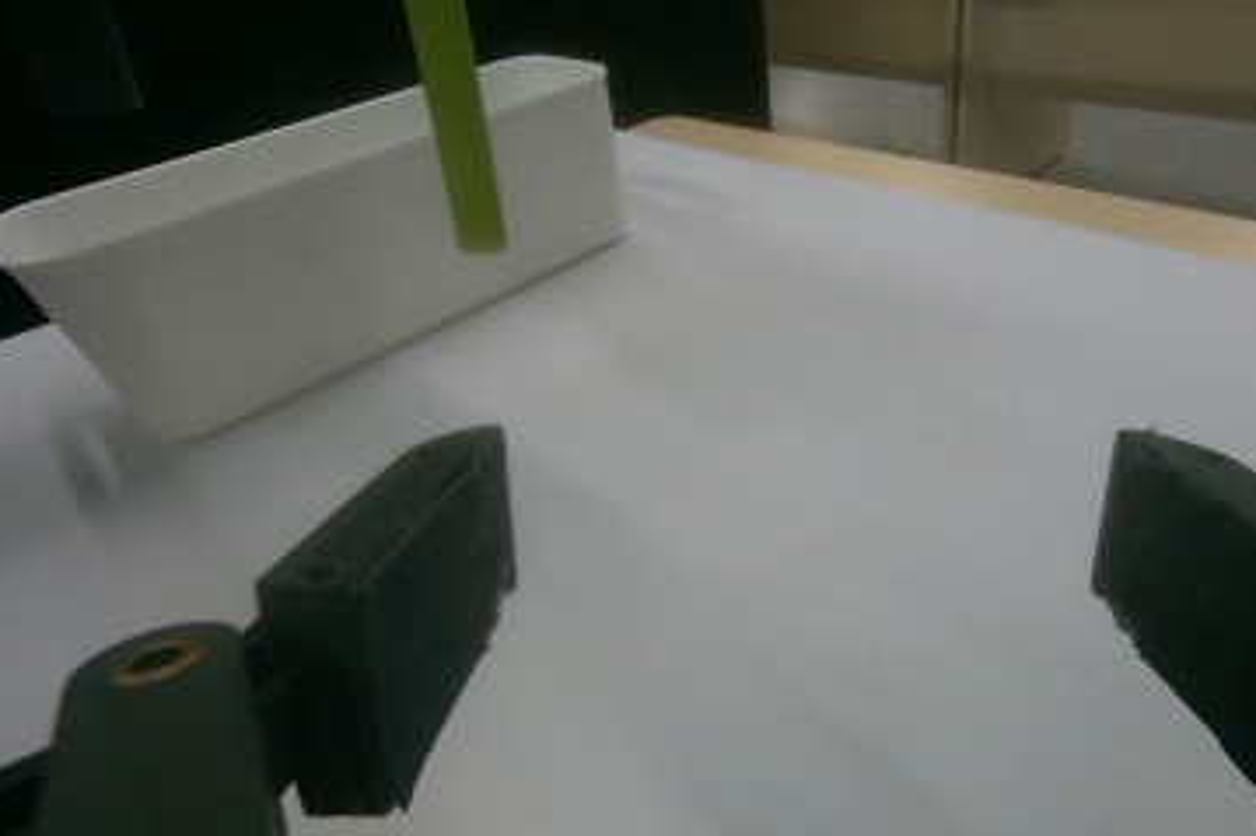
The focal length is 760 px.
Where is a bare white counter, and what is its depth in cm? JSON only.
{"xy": [830, 418], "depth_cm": 30.3}
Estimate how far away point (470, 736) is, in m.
0.212
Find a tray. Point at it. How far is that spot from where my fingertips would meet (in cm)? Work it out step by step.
Where the fingertips would meet: at (794, 459), depth ≈ 11.2 cm
Tray: at (306, 222), depth ≈ 33.3 cm
Forward = object depth - fingertip depth = 33.3 - 11.2 = 22.1 cm
Right of the fingertips ≈ -19.7 cm
Down from the fingertips ≈ -9.2 cm
Distance = sqrt(forward^2 + right^2 + down^2) = sqrt(22.1^2 + (-19.7)^2 + (-9.2)^2) = 31.0 cm
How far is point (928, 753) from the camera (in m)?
0.193
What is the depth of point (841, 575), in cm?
24.1
